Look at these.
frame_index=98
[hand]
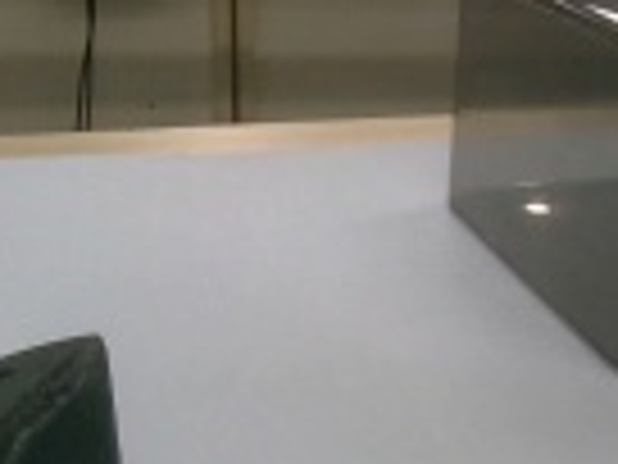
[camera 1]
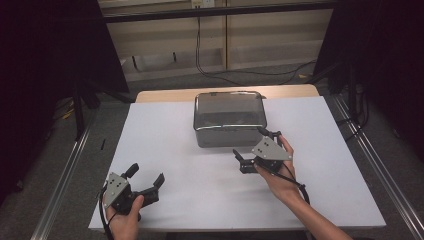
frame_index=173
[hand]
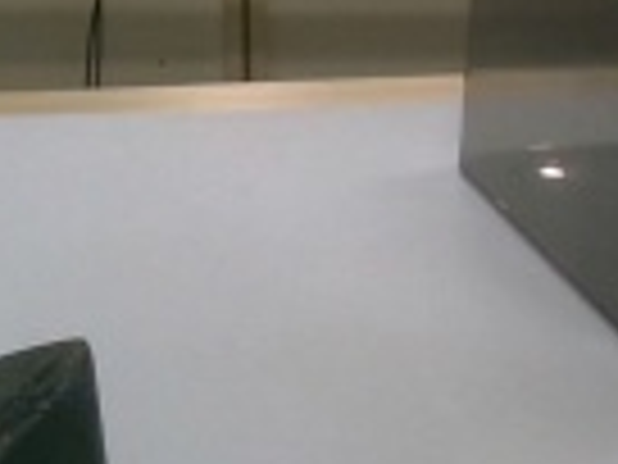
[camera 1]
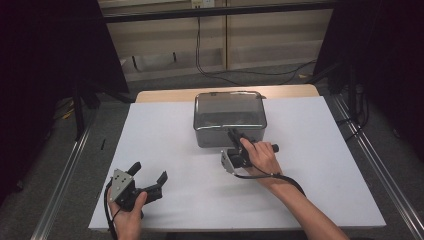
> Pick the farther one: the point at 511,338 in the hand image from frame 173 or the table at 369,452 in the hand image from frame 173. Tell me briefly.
The point at 511,338 in the hand image from frame 173 is the farther one.
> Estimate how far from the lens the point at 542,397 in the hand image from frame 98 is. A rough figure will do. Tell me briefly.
Maybe 28 centimeters.
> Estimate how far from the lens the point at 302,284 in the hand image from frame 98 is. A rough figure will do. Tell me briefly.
It's 34 centimeters away.
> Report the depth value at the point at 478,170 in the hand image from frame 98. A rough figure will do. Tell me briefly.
Roughly 38 centimeters.
